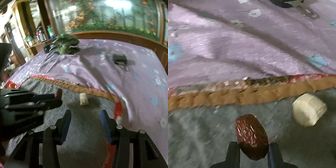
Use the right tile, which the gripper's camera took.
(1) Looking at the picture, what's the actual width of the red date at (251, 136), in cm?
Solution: 1.9
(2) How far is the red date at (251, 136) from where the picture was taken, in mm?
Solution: 117
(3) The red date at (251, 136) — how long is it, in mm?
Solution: 31
